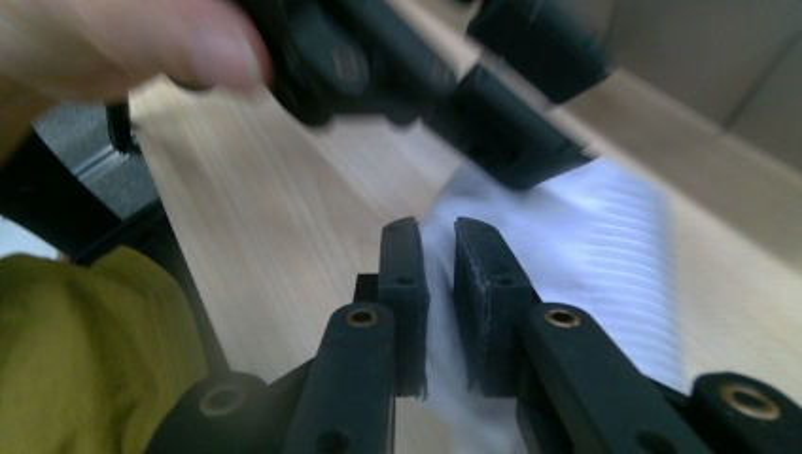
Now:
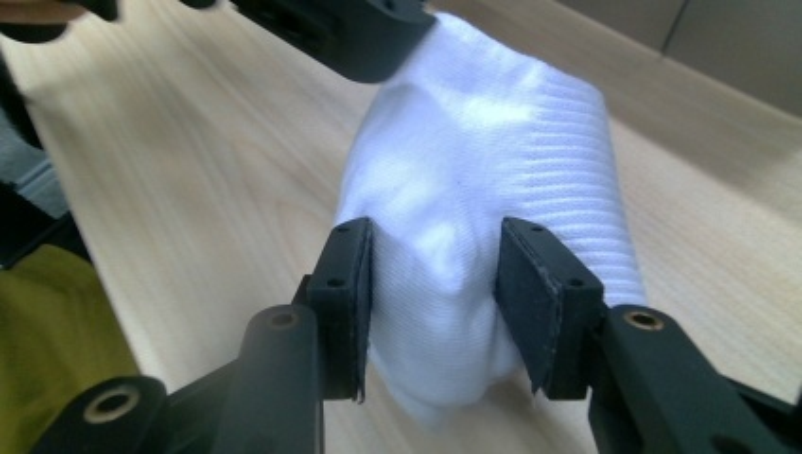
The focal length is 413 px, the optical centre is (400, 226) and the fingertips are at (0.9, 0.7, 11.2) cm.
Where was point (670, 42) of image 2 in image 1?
[737, 119]
